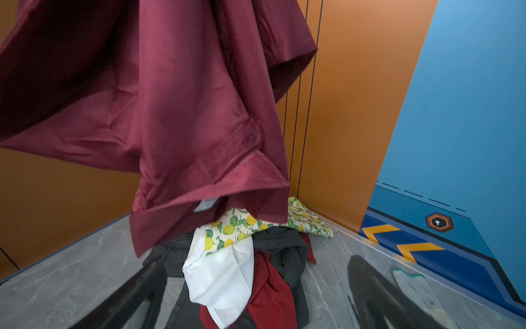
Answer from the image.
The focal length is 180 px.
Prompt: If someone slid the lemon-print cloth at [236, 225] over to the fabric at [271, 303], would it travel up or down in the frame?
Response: down

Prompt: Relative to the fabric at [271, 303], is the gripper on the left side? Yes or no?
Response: yes

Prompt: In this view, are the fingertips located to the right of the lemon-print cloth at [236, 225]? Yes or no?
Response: yes

